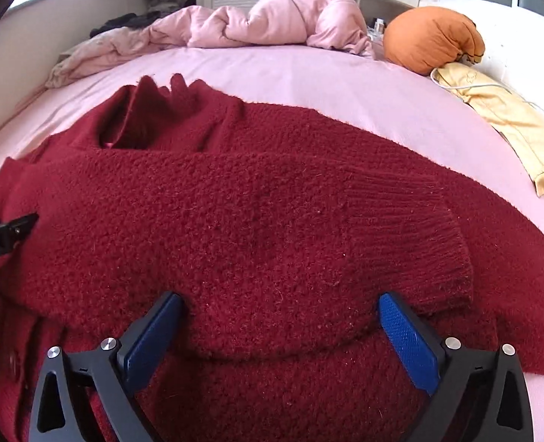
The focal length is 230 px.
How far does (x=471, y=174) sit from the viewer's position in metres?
0.17

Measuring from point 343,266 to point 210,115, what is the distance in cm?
17.8

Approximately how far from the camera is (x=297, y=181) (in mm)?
123

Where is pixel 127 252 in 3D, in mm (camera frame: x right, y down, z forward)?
(-75, 16, 103)

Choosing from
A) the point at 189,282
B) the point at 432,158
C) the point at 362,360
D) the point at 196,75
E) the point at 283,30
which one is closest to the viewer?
the point at 362,360

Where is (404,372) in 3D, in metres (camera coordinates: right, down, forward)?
(0.056, 0.065, 0.072)

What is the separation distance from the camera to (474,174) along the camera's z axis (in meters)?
0.17

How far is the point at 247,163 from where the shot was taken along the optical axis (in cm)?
13.1

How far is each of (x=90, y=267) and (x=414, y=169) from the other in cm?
22.1

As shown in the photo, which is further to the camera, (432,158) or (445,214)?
(432,158)

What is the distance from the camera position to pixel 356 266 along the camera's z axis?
100 millimetres

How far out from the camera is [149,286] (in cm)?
9.8

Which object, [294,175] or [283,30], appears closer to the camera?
[294,175]

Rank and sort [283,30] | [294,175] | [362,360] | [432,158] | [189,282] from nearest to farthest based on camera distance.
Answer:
[362,360] < [189,282] < [294,175] < [432,158] < [283,30]

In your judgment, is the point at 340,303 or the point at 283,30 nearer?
the point at 340,303

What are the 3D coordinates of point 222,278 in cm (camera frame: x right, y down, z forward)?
(-2.2, 2.6, 10.1)

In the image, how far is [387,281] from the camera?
0.10 m

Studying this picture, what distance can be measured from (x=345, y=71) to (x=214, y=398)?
505 mm

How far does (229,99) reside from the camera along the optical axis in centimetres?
21.1

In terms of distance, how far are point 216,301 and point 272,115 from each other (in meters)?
0.16

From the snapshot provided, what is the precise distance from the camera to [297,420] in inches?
2.55

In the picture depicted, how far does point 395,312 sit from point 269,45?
0.79 metres

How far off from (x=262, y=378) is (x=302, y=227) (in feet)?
0.23
